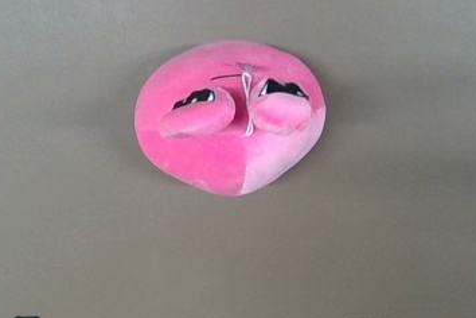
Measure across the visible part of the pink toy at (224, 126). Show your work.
Physical size: about 14.5 cm
Opposite edges: (200, 187), (258, 43)
Size in the image = sqrt((258 - 200)^2 + (187 - 43)^2) = 155 px
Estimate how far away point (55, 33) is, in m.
0.564
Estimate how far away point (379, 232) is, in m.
0.610
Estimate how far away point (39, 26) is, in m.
0.563
